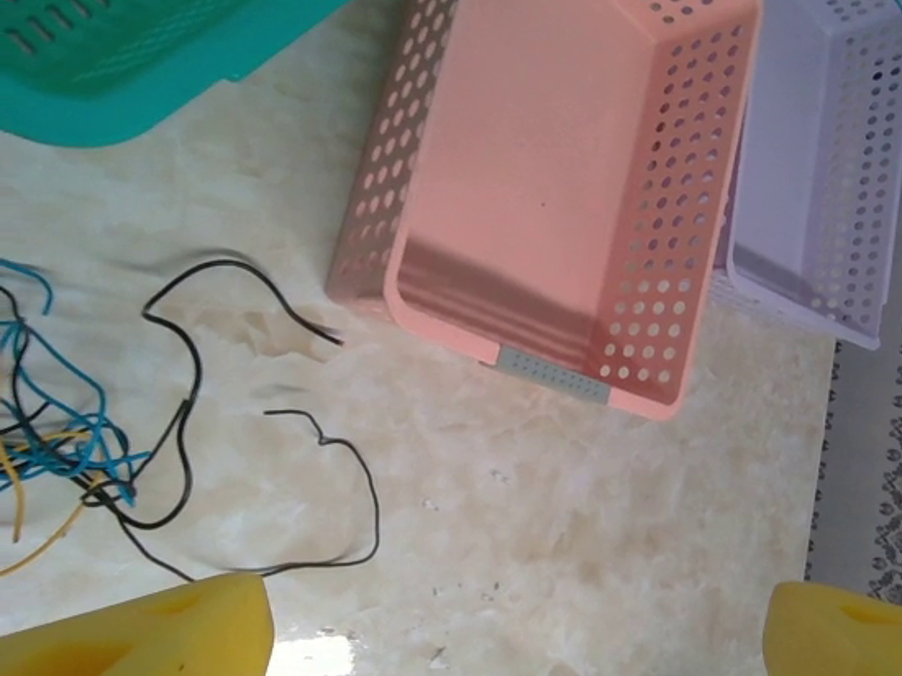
- After the wrist spins the camera 360 degrees about its viewing axis, where does the teal basket at <104, 53> appear, left or right?
= left
- After flipping this image so left swaps with right, is the teal basket at <104, 53> on the left or right?
= right
